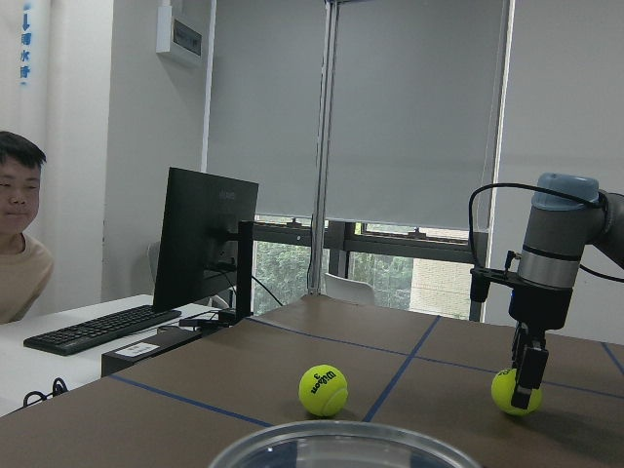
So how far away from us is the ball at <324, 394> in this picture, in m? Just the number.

0.606

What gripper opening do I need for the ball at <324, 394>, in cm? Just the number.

6.7

